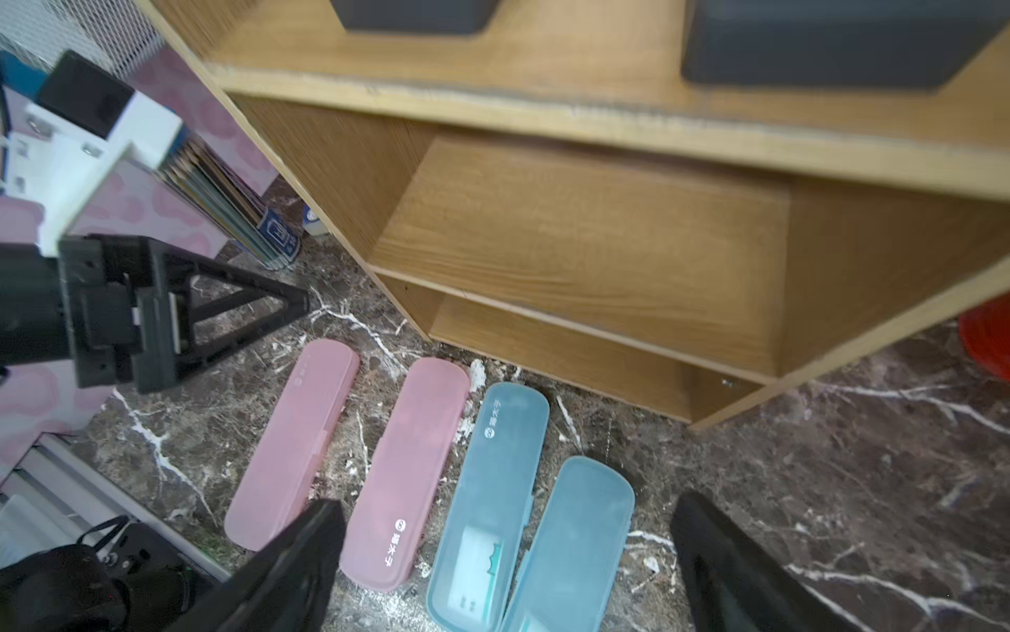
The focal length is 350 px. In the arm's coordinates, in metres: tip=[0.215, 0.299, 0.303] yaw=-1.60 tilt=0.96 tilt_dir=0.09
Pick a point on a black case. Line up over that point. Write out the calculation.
Black case: at (752, 42)
Where the gripper would land: (549, 519)
Error right in the picture ≈ 0.074 m
Error up in the picture ≈ 0.104 m
Picture right, in the arm's axes = (cos(yaw), sin(yaw)) = (cos(-1.60), sin(-1.60)) = (-0.029, -1.000)
Picture up, in the arm's axes = (-sin(yaw), cos(yaw)) = (1.000, -0.029)
Move = error right × picture right + error up × picture up = 0.074 × (-0.029, -1.000) + 0.104 × (1.000, -0.029) = (0.102, -0.077) m
Goal = tip + move = (0.215, 0.299) + (0.102, -0.077) = (0.317, 0.222) m
Length of the move = √(0.102² + (-0.077)²) = 0.128 m
Lined up before moving (within 0.02 m)? 0.128 ≥ 0.02, so no
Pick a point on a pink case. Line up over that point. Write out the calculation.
Pink case: at (271, 494)
Where the gripper would land: (549, 519)
Error right in the picture ≈ -0.299 m
Error up in the picture ≈ 0.020 m
Picture right, in the arm's axes = (cos(yaw), sin(yaw)) = (cos(-1.60), sin(-1.60)) = (-0.029, -1.000)
Picture up, in the arm's axes = (-sin(yaw), cos(yaw)) = (1.000, -0.029)
Move = error right × picture right + error up × picture up = -0.299 × (-0.029, -1.000) + 0.020 × (1.000, -0.029) = (0.029, 0.298) m
Goal = tip + move = (0.215, 0.299) + (0.029, 0.298) = (0.244, 0.597) m
Length of the move = √(0.029² + 0.298²) = 0.299 m
Lined up before moving (within 0.02 m)? 0.299 ≥ 0.02, so no
